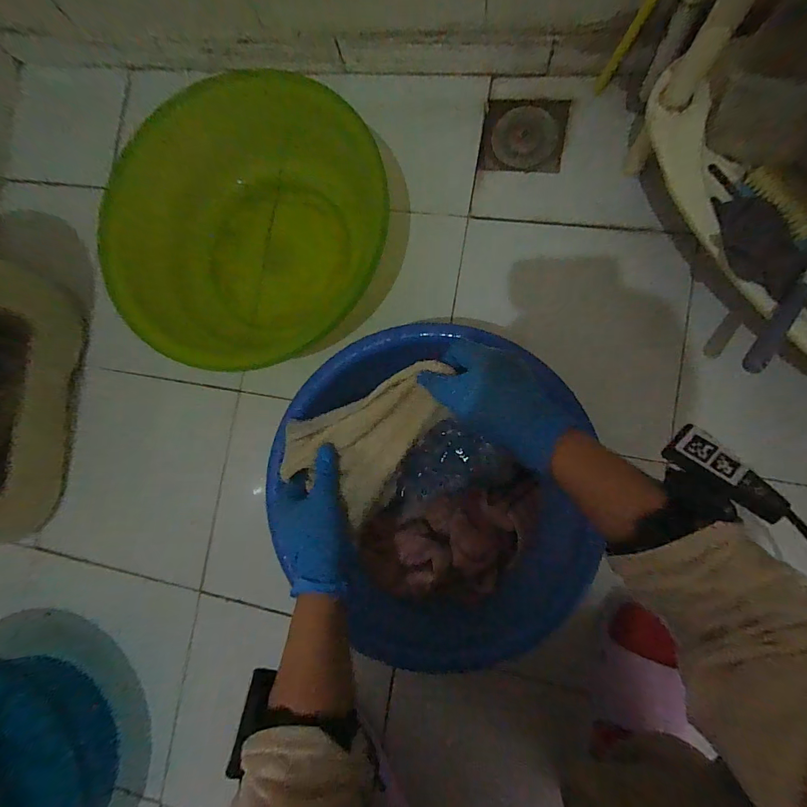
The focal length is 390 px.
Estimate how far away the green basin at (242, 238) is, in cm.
56.1
